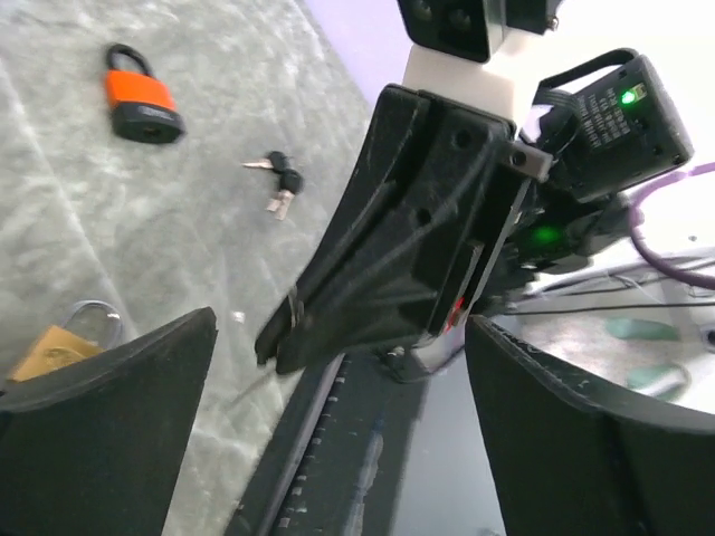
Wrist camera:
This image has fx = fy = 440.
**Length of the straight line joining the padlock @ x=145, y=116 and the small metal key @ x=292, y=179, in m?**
~0.148 m

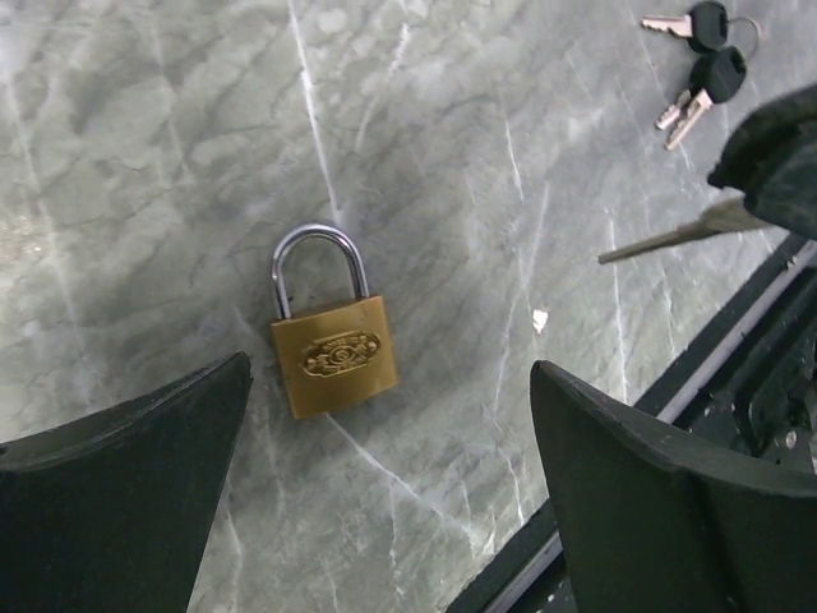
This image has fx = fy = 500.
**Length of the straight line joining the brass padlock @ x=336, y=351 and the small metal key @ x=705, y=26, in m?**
~0.229 m

